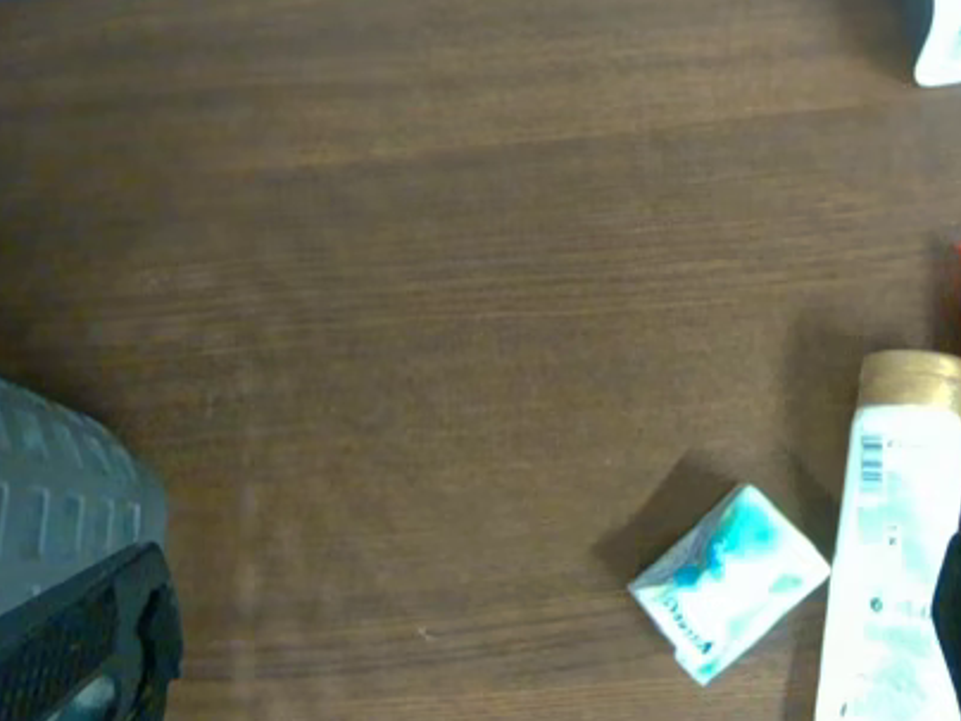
Moving the center of a region of interest from the tan cap at (905, 377) over to the small green tissue packet at (740, 567), is the horizontal move to the right or left?

left

If a robot sorting these two by position mixed up its rule and ordered them right-to-left instead of left-to-right, which comes first, the tan cap at (905, 377) or the small green tissue packet at (740, 567)?

the tan cap

If the picture loses rows of pixels from its top, does the small green tissue packet at (740, 567) outlast the tan cap at (905, 377)?

yes

